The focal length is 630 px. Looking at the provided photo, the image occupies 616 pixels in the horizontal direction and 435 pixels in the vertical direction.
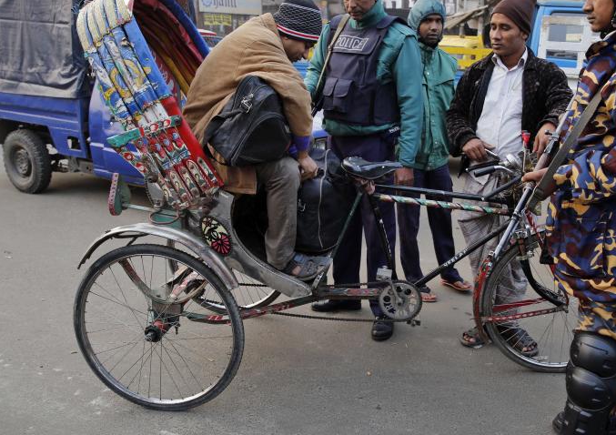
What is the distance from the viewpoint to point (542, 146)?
3026 mm

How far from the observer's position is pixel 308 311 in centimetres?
413

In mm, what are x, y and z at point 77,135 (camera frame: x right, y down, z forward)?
(-2468, -884, 6883)

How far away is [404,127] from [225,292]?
4.94 ft

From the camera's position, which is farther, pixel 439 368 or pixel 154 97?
pixel 439 368

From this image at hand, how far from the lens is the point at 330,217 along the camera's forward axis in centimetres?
319

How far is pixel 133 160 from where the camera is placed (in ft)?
9.61

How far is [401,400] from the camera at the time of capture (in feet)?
10.1

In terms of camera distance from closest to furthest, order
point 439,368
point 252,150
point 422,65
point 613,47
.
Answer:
point 613,47 < point 252,150 < point 439,368 < point 422,65

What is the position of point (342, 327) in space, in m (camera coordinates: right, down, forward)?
(0.21, 0.68, 3.90)

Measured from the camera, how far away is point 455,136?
355 cm

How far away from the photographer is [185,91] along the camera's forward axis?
3630mm

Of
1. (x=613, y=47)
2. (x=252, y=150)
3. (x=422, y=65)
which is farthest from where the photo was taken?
(x=422, y=65)

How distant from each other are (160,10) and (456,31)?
14.0m

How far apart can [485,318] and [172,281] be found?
1575 mm

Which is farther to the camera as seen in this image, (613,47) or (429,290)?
(429,290)

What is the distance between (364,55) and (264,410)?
6.64 ft

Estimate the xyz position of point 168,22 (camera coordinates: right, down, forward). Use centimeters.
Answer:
(-73, -102, 333)

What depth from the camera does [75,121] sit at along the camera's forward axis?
6.90 m

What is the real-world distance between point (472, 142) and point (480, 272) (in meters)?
0.75

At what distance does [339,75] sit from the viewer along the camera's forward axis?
12.2 feet

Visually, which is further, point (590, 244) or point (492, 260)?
point (492, 260)

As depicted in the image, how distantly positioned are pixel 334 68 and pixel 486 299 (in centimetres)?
161
